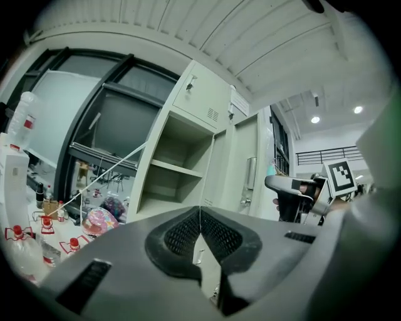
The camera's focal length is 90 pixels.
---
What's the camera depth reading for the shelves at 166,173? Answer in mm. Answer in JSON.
{"result_mm": 735}

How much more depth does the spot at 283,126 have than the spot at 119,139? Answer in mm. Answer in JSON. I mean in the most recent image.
{"result_mm": 3425}

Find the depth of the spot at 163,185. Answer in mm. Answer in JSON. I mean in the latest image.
{"result_mm": 714}

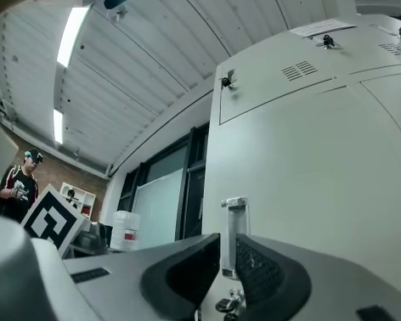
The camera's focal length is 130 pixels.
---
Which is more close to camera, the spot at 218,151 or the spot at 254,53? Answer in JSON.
{"result": "spot at 218,151"}

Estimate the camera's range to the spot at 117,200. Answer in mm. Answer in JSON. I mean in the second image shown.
{"result_mm": 3103}

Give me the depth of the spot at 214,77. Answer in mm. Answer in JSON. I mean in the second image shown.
{"result_mm": 1488}

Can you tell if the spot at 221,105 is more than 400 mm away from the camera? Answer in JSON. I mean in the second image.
{"result": false}

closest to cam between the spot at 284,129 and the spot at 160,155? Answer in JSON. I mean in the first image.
{"result": "spot at 160,155"}

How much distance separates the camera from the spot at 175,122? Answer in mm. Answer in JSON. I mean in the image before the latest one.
{"result_mm": 439}

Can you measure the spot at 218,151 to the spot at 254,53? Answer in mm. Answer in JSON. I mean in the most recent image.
{"result_mm": 412}

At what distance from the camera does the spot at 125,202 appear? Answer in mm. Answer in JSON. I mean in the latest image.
{"result_mm": 2946}

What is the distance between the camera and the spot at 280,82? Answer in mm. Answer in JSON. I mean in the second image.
{"result_mm": 214}

